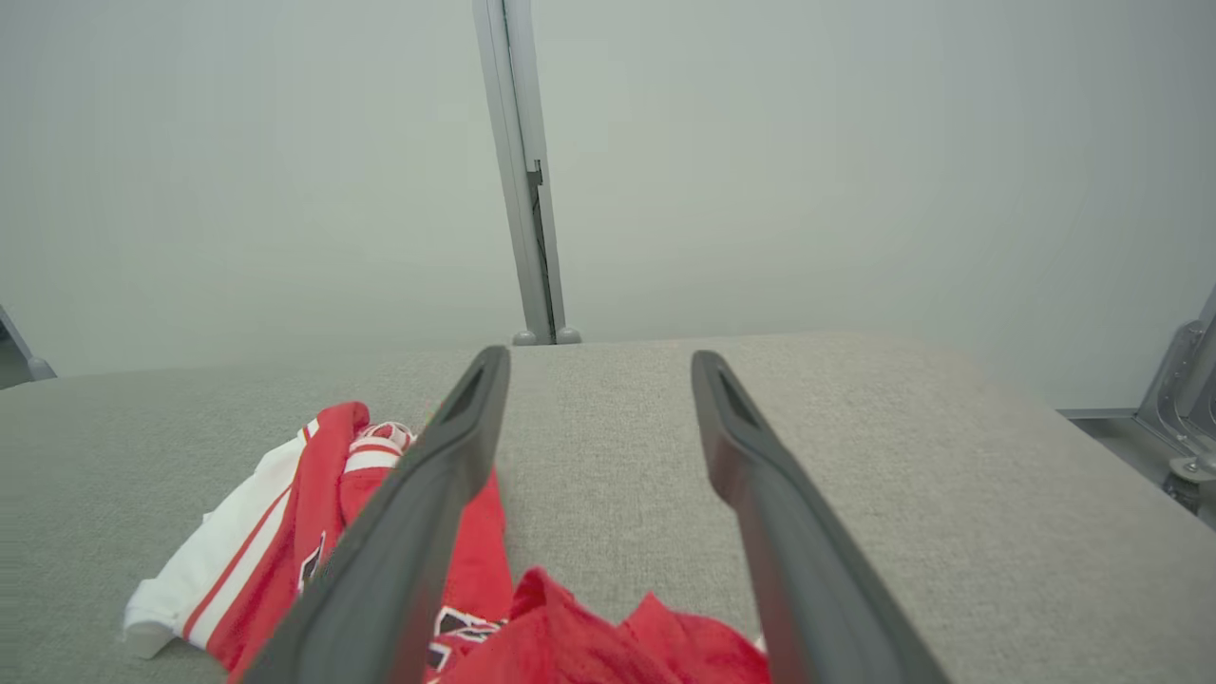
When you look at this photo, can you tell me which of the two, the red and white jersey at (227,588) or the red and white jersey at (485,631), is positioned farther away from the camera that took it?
red and white jersey at (227,588)
